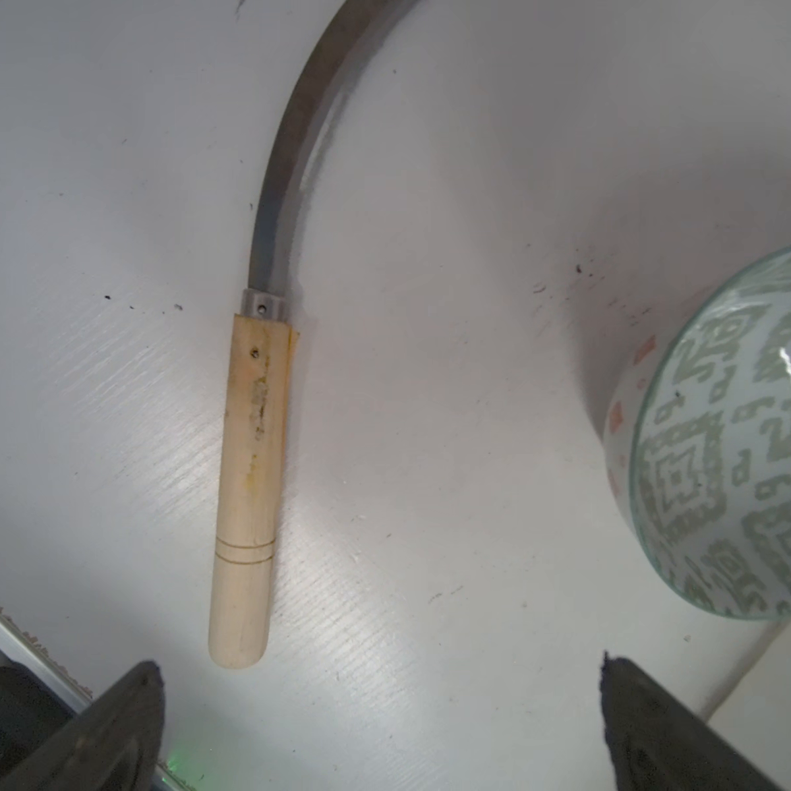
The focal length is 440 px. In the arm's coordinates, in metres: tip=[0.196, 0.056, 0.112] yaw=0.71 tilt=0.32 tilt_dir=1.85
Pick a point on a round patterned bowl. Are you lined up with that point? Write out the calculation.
Round patterned bowl: pixel (781, 421)
Spot straight below the gripper: (322, 498)
Offset right in the picture ≈ 0.184 m
Offset up in the picture ≈ 0.033 m
Picture right, in the arm's axes = (cos(yaw), sin(yaw)) = (cos(0.71), sin(0.71)) = (0.758, 0.652)
Picture up, in the arm's axes = (-sin(yaw), cos(yaw)) = (-0.652, 0.758)
Move = offset right × picture right + offset up × picture up = 0.184 × (0.758, 0.652) + 0.033 × (-0.652, 0.758) = (0.118, 0.145) m
Target = tip + move = (0.196, 0.056) + (0.118, 0.145) = (0.314, 0.201) m
Distance to move = √(0.118² + 0.145²) = 0.187 m
Lined up (within 0.02 m)? 0.187 ≥ 0.02, so no
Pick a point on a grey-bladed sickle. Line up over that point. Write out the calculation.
Grey-bladed sickle: pixel (346, 47)
Spot straight below the gripper: (322, 498)
Offset right in the picture ≈ 0.011 m
Offset up in the picture ≈ 0.158 m
Picture right, in the arm's axes = (cos(yaw), sin(yaw)) = (cos(0.71), sin(0.71)) = (0.758, 0.652)
Picture up, in the arm's axes = (-sin(yaw), cos(yaw)) = (-0.652, 0.758)
Move = offset right × picture right + offset up × picture up = 0.011 × (0.758, 0.652) + 0.158 × (-0.652, 0.758) = (-0.095, 0.127) m
Target = tip + move = (0.196, 0.056) + (-0.095, 0.127) = (0.101, 0.183) m
Distance to move = √((-0.095)² + 0.127²) = 0.159 m
Lined up already (within 0.02 m)? 0.159 ≥ 0.02, so no
